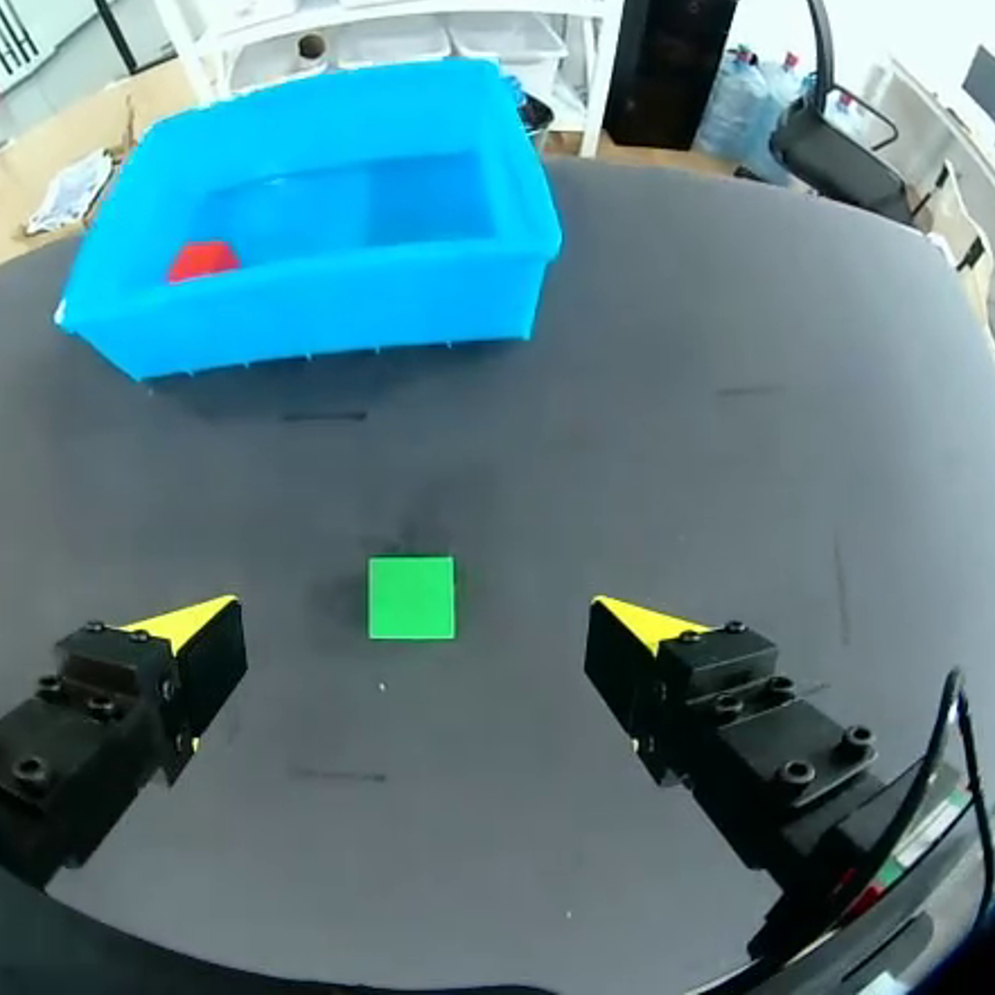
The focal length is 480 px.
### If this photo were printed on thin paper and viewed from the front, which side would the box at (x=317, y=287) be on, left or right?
left

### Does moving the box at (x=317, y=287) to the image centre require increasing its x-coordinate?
yes

